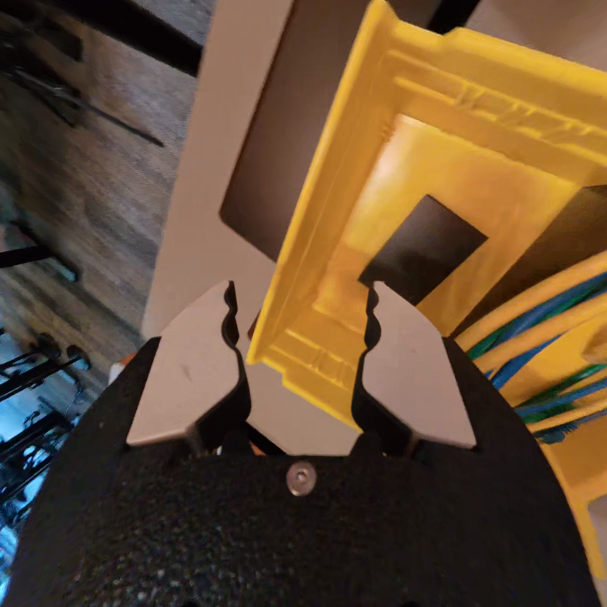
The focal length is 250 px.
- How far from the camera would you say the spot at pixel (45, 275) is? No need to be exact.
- About 180 cm
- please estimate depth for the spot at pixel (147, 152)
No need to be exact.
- About 109 cm
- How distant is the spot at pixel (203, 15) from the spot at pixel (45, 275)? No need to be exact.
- About 195 cm
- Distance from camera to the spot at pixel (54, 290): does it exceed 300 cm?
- Nope
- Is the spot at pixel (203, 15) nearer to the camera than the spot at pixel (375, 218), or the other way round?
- The spot at pixel (375, 218)
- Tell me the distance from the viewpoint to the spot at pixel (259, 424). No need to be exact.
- About 41 cm
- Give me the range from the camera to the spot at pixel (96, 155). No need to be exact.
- About 120 cm
